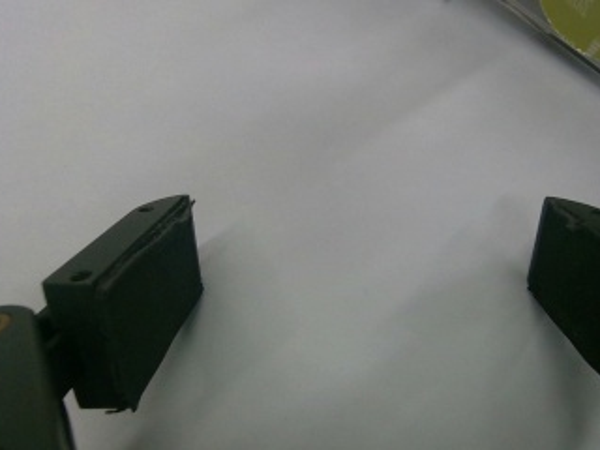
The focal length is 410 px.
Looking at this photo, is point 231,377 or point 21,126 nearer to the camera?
point 231,377

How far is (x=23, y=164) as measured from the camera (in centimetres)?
11.4

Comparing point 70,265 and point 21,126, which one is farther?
point 21,126

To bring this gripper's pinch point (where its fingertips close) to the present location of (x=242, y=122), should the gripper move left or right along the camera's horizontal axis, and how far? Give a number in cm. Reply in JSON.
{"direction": "left", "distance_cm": 3.1}

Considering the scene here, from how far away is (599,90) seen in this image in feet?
0.401

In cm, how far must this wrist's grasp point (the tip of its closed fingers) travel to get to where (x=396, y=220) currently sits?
1.2

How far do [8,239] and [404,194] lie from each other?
98 mm

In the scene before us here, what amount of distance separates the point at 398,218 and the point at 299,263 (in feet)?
0.088

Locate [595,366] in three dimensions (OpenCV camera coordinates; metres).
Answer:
(0.056, 0.027, 0.071)

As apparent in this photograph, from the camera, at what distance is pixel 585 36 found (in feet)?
0.372

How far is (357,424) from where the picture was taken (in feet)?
0.268

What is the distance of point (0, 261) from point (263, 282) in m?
0.063

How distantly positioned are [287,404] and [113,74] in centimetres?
10.7

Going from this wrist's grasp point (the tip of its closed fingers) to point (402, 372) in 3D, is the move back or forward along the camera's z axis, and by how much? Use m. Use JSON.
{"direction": "back", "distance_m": 0.022}

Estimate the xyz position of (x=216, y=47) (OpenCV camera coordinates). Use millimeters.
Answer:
(-27, -59, 137)

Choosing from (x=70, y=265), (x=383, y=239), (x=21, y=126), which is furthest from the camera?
(x=21, y=126)

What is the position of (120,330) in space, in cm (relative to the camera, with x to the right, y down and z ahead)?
(-2.8, 1.7, 6.8)

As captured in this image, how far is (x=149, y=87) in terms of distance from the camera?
0.127 meters

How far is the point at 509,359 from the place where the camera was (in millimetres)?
85

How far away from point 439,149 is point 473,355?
5.3cm

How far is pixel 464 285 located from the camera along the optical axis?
9.2 centimetres

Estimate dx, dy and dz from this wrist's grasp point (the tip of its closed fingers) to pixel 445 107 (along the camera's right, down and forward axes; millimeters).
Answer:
(27, -30, 9)

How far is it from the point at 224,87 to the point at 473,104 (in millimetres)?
77

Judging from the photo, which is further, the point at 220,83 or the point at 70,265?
the point at 220,83

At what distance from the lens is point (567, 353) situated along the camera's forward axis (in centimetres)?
8.4

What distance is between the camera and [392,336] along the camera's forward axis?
88 millimetres

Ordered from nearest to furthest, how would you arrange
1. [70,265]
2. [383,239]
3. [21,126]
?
[70,265] < [383,239] < [21,126]
